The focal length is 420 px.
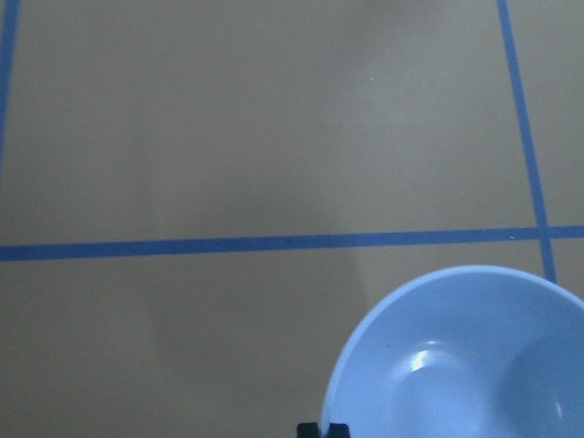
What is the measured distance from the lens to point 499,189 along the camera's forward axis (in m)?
0.31

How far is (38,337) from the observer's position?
249 millimetres

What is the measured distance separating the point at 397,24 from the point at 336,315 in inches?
8.76

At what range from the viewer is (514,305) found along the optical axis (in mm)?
183

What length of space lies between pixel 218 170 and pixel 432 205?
150 mm

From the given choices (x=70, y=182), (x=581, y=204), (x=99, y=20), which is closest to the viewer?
(x=70, y=182)

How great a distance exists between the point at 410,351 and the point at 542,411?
0.06 meters

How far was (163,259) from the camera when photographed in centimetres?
26.7

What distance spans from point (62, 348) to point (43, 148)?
0.12 metres

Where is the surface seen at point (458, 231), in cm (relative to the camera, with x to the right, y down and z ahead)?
(11.7, 0.7, 29.8)

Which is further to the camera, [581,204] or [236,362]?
[581,204]

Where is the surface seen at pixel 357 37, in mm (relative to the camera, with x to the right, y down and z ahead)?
(49, -136, 315)

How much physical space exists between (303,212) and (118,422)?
169 millimetres

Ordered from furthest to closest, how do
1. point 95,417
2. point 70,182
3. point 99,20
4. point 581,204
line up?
point 581,204, point 99,20, point 70,182, point 95,417

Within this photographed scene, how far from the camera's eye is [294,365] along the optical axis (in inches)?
10.47

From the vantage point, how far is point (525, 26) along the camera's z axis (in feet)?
1.11

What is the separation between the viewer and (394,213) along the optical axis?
29.3cm

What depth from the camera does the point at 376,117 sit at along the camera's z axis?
305 mm

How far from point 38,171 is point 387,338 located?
23.1 cm

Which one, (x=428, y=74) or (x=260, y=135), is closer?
(x=260, y=135)

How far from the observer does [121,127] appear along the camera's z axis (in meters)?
0.28

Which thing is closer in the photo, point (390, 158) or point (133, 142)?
point (133, 142)

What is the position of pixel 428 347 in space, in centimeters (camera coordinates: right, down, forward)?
(6.6, 6.1, 20.4)
